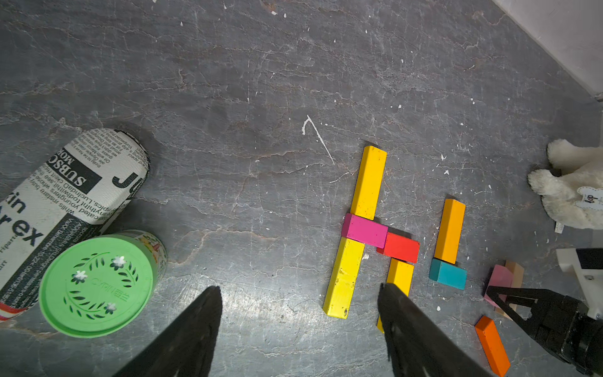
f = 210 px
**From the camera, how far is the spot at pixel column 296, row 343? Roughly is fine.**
0.25 m or so.

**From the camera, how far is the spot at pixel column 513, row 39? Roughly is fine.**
0.43 m or so.

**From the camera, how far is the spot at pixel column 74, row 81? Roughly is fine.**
0.20 m or so.

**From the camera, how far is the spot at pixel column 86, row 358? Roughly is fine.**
0.19 m or so.

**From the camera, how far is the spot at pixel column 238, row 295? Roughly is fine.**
0.24 m or so.

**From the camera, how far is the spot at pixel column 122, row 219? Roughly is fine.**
0.20 m or so.

